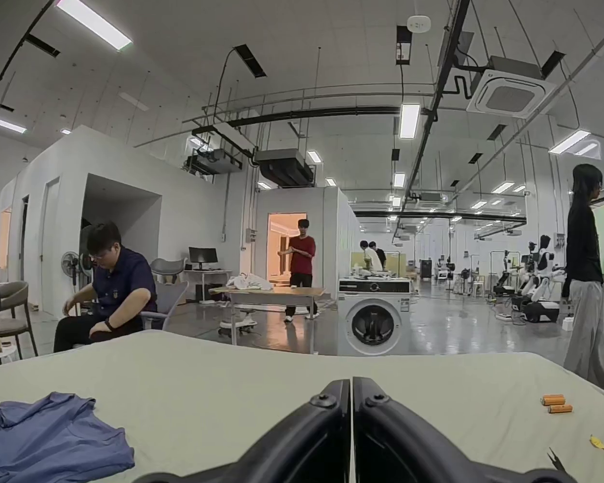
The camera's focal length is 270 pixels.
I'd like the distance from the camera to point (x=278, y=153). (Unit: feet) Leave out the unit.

20.3

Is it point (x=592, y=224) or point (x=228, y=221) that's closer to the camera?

point (x=592, y=224)

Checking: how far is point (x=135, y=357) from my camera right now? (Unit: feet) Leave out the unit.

3.1

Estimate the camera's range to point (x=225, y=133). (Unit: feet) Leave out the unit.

16.4

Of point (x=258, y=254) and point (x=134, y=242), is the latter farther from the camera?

no

